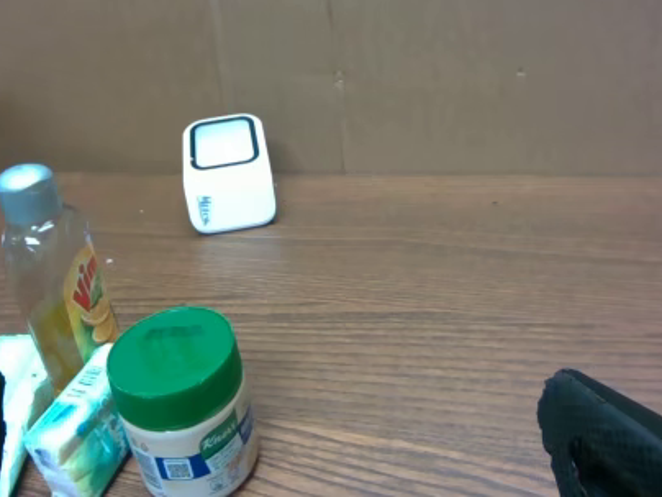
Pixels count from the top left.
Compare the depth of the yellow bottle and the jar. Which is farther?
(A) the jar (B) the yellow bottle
B
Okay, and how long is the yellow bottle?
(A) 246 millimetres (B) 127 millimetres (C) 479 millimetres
B
